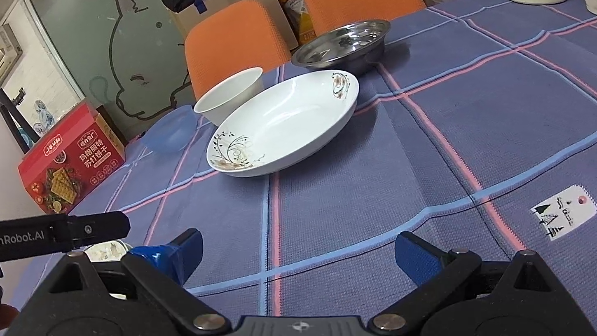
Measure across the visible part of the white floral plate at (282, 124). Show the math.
Real span: about 17.0 cm
Edge pixels: (207, 163), (359, 87)
Span in the image = sqrt((359 - 207)^2 + (163 - 87)^2) = 170 px
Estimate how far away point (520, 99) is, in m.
0.212
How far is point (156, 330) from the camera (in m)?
0.049
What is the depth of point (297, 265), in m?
0.194
